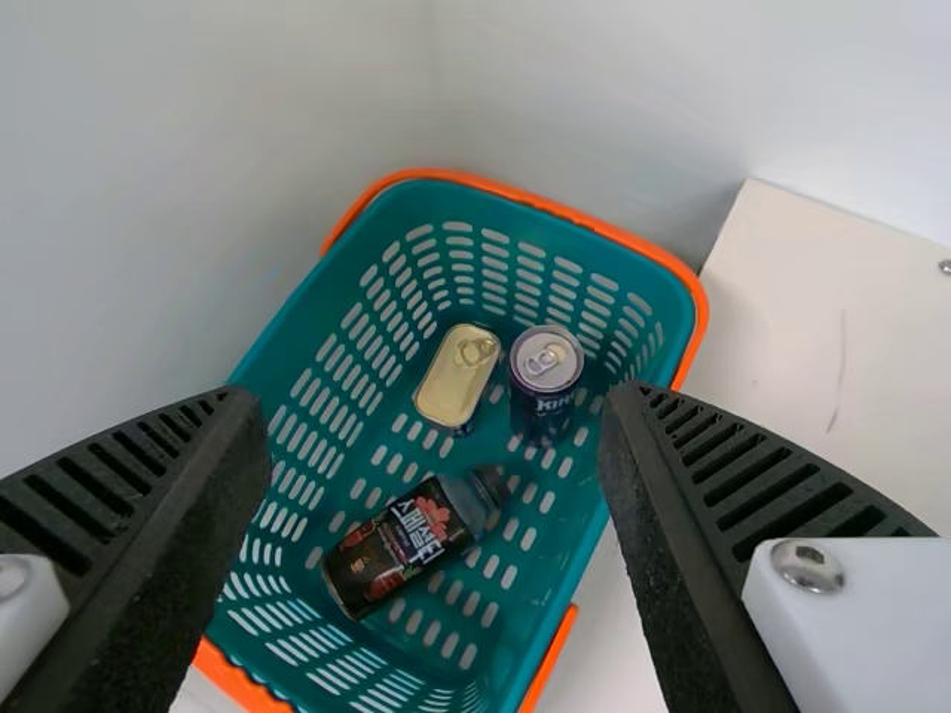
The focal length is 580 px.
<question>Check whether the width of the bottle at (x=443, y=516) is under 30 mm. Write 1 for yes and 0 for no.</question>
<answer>0</answer>
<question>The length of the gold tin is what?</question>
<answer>approximately 99 mm</answer>
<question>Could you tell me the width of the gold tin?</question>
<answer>approximately 54 mm</answer>
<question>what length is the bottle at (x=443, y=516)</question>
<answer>approximately 167 mm</answer>
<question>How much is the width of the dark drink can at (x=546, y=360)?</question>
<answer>approximately 48 mm</answer>
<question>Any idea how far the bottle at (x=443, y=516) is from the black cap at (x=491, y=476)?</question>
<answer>approximately 59 mm</answer>
